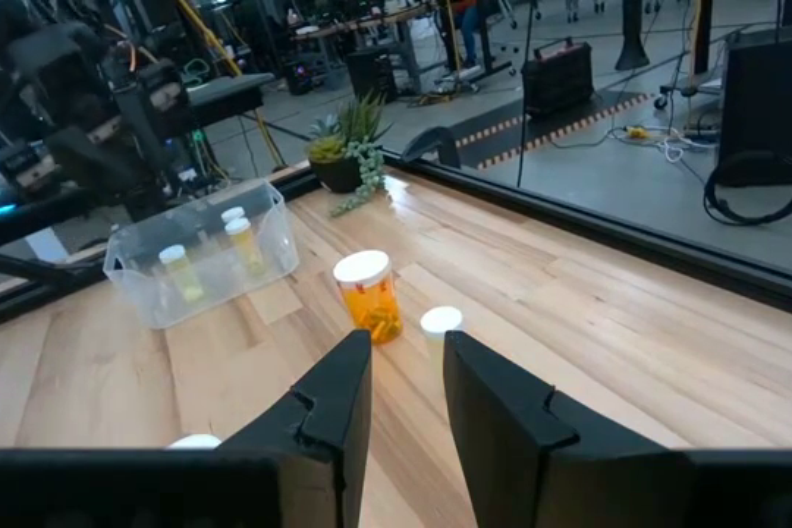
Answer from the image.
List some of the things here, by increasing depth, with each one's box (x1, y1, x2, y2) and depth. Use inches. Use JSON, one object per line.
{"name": "orange pill bottle", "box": [333, 251, 403, 345], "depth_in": 14.4}
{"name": "green potted plant", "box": [314, 95, 390, 216], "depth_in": 27.1}
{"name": "green potted plant", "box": [307, 114, 362, 194], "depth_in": 27.3}

